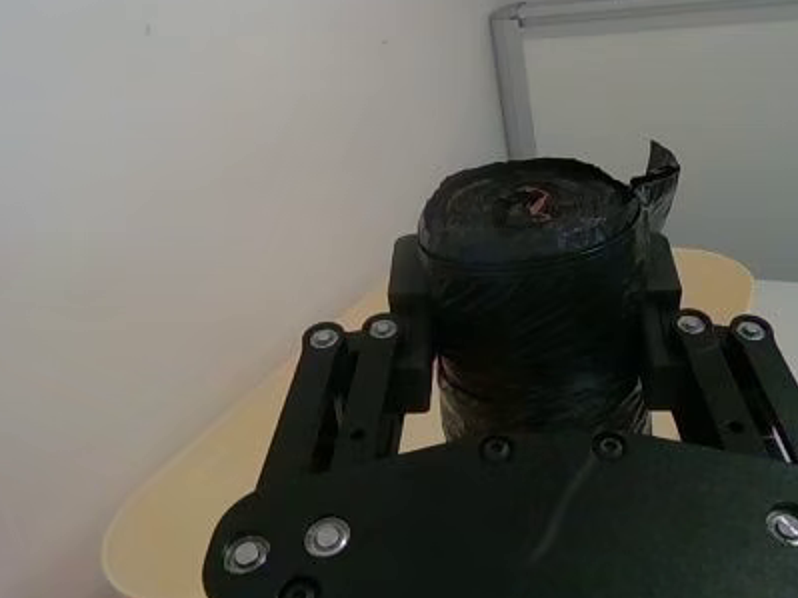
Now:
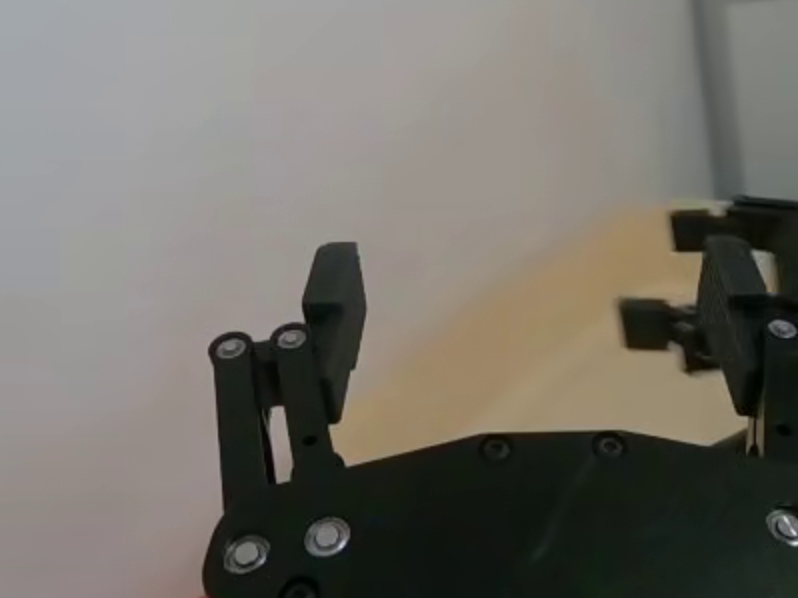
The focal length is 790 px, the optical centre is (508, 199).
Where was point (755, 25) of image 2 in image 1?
[550, 60]
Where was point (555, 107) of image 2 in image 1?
[350, 140]
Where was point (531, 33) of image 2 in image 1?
[323, 60]
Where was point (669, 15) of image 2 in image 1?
[465, 48]
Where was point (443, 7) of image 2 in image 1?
[222, 26]
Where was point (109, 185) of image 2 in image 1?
out of view
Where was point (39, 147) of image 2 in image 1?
out of view
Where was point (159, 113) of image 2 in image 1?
out of view
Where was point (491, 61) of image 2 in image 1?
[278, 88]
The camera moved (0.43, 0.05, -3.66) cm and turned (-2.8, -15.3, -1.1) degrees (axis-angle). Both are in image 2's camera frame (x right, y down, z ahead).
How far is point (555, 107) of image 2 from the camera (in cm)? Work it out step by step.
In image 1: (350, 140)
Lens distortion: small
Without the rotation = (350, 140) rotated by (2.8, 15.3, 1.1) degrees = (564, 101)
Disparity in x = 564 - 555 = 9 px, too small to triangulate
Depth by eye ≈ 60.0 cm
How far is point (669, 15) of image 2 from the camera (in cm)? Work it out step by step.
In image 1: (465, 48)
Lens distortion: small
Without the rotation = (465, 48) rotated by (2.8, 15.3, 1.1) degrees = (683, 5)
Disparity in x = 683 - 669 = 14 px
Pixels from centre = 683 - 508 = 175 px
Depth = (focal length * move right - pixels from centre * move ahead) / disparity = (790 * 0.43 - 175 * (-3.66)) / 14 = (339.7 - (-640.5)) / 14 = 980.2 / 14 = 70.0 cm
